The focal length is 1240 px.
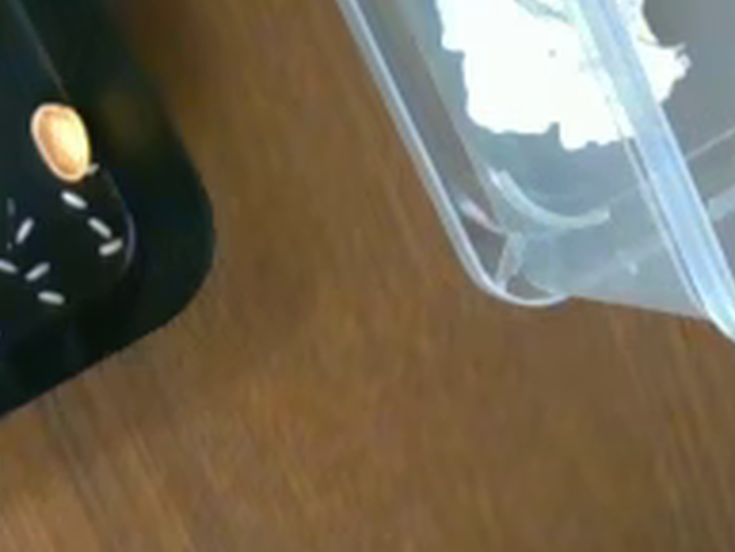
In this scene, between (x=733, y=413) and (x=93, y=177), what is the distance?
21.8 cm

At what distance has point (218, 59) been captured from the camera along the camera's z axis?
0.339 meters

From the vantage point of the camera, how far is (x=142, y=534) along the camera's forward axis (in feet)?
1.083

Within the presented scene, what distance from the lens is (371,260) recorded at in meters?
0.358

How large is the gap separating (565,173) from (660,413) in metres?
0.086

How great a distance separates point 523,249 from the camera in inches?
14.53

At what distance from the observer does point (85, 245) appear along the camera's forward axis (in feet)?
1.052

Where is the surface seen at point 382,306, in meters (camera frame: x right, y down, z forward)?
(0.003, 0.009, 0.360)

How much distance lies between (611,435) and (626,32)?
160 mm

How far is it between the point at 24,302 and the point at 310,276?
8.1cm

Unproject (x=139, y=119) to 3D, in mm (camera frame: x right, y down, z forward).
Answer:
(-57, -38, 303)

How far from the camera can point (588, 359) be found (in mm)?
388

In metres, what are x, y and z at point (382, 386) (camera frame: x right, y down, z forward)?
(0.003, 0.032, 0.360)

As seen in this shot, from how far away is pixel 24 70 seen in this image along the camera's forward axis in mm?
313

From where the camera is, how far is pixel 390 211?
0.360 m

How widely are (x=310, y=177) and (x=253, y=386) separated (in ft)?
0.198

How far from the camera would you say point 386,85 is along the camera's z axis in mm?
355
